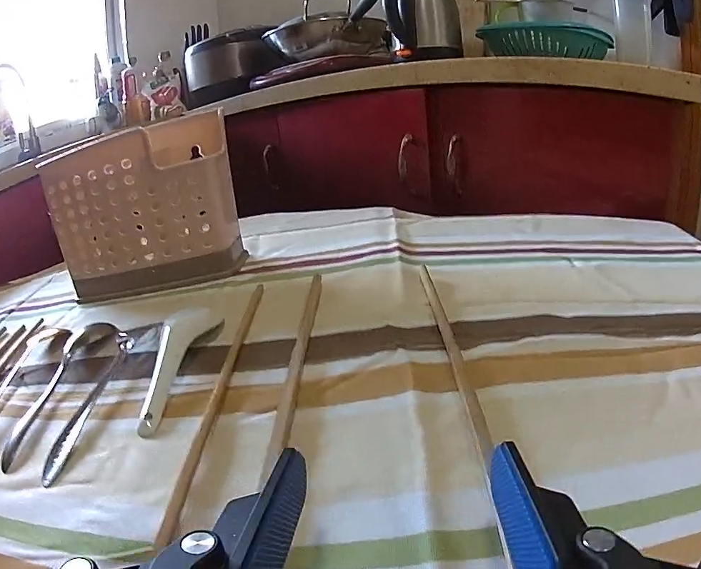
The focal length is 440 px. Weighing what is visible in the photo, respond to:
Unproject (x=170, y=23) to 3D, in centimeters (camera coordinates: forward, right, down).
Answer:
(148.4, -76.8, -111.6)

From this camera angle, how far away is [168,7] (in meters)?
1.453

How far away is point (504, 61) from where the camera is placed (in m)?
0.542

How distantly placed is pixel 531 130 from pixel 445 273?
1.274 feet

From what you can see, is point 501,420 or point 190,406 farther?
point 190,406

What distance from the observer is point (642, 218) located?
1.731ft

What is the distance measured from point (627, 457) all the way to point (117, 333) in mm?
334

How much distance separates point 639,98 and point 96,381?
0.659 meters

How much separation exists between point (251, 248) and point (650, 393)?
372 millimetres

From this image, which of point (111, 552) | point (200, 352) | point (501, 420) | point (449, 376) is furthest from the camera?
point (200, 352)

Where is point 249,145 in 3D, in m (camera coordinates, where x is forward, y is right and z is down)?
(0.952, -0.234, -0.320)

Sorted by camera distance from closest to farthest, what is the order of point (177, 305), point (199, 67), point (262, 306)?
point (262, 306) → point (177, 305) → point (199, 67)

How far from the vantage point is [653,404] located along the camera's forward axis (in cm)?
16.6

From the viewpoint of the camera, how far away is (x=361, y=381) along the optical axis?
21.3 cm

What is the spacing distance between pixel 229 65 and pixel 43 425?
116.1cm

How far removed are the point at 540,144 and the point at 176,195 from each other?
0.498 meters

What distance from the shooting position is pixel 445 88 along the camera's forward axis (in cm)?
62.6

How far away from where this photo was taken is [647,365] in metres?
0.192

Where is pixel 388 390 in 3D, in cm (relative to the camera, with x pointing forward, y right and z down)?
(20.2, 1.8, 5.0)

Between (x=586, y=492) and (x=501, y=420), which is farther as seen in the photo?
(x=501, y=420)

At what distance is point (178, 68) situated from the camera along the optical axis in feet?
4.329

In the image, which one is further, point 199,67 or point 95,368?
point 199,67

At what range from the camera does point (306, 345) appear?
24.9 centimetres
